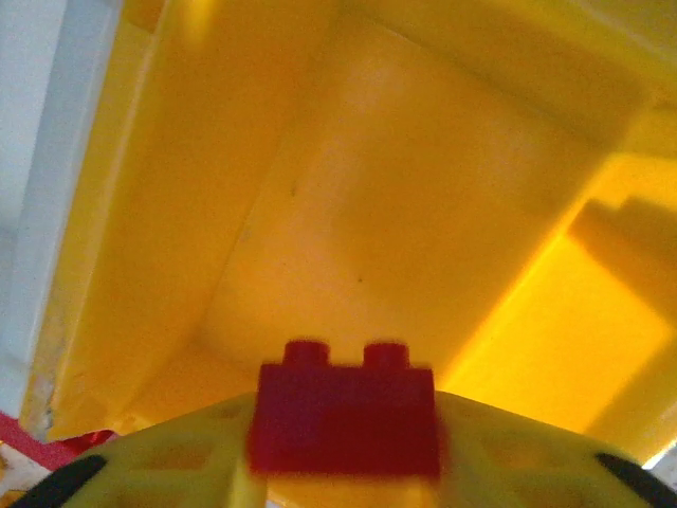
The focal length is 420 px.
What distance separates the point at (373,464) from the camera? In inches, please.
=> 2.7 inches
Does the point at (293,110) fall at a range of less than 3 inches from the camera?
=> no
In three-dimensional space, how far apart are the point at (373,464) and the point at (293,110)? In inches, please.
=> 4.5 inches
